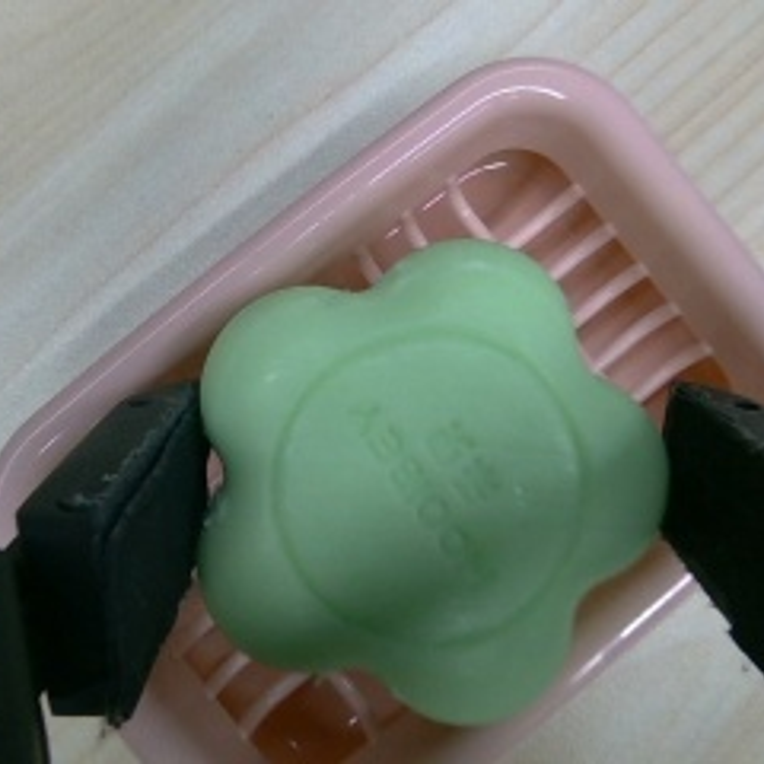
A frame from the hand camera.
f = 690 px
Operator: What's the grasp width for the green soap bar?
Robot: Around 4.9 centimeters across.
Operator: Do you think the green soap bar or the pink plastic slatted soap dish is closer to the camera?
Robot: It's the green soap bar.
